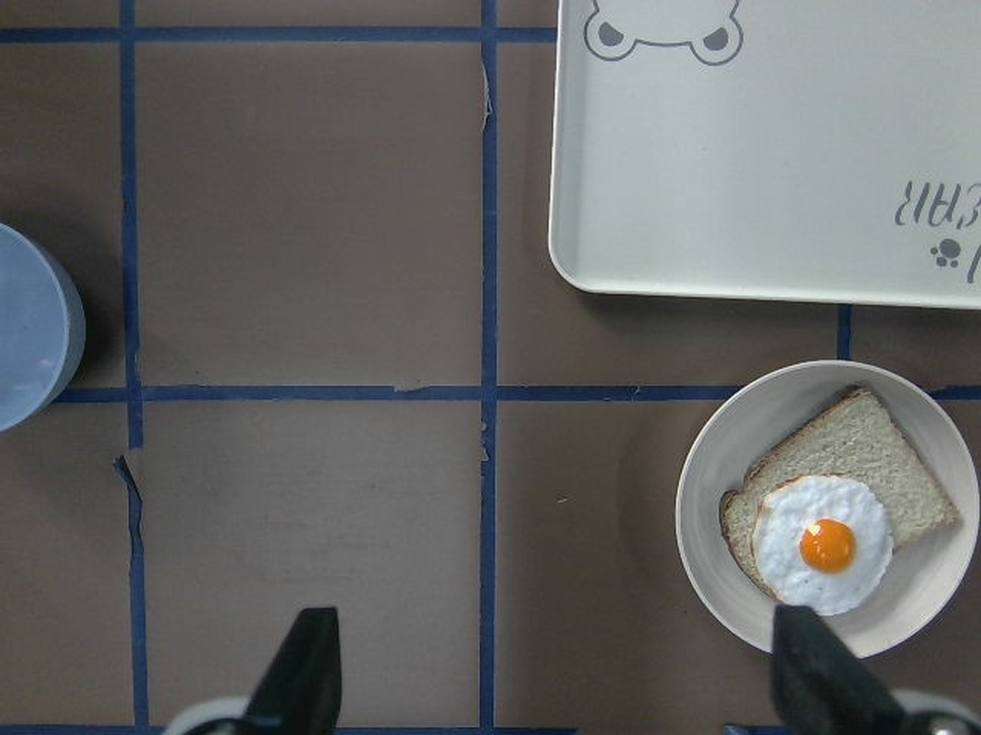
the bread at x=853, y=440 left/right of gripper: right
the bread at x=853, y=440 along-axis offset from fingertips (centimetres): 30.4
